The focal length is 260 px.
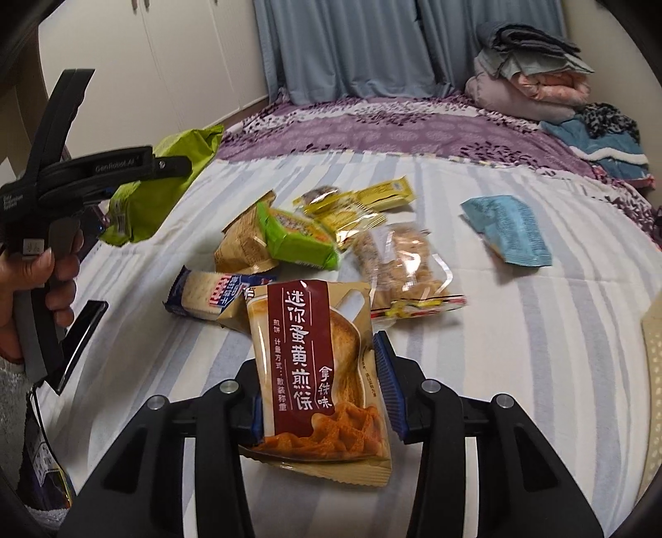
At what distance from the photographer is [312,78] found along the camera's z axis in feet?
3.66

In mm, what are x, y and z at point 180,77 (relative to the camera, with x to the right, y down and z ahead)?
(-591, -771, 648)

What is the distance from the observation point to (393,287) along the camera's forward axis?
168 mm

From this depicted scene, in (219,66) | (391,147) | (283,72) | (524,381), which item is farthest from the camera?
(283,72)

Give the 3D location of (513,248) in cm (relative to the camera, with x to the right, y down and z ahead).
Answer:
(15.2, -2.0, 17.1)

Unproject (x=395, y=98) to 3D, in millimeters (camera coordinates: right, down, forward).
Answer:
(343, -911, 1075)

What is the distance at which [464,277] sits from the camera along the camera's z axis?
196 millimetres

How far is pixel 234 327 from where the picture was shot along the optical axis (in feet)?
0.66

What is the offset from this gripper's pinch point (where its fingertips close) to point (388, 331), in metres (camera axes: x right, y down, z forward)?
(0.040, 0.006, 0.047)

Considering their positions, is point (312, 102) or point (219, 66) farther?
point (312, 102)

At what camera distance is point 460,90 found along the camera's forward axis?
1.00 m

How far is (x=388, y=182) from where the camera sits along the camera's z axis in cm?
29.3

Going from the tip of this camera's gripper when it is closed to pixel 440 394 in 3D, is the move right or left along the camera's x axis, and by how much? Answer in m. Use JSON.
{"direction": "right", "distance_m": 0.034}

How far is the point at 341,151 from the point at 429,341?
23.26 inches

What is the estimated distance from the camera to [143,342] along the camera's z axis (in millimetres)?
207

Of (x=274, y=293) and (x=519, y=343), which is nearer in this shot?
(x=274, y=293)

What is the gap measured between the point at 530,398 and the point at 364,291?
0.450ft

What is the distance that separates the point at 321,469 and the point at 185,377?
158mm

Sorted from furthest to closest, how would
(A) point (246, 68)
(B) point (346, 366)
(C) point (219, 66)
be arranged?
(A) point (246, 68), (C) point (219, 66), (B) point (346, 366)

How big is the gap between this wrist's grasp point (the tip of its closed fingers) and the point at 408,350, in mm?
64

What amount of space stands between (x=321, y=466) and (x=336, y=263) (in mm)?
175

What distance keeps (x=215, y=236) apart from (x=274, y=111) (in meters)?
1.24

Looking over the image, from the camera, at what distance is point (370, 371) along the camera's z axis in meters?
0.11

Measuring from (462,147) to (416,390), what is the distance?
2.416 ft

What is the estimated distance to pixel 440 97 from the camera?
1015 mm

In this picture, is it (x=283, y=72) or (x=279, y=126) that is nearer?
(x=279, y=126)

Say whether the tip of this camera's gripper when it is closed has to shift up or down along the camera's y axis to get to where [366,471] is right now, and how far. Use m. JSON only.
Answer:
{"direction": "down", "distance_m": 0.040}
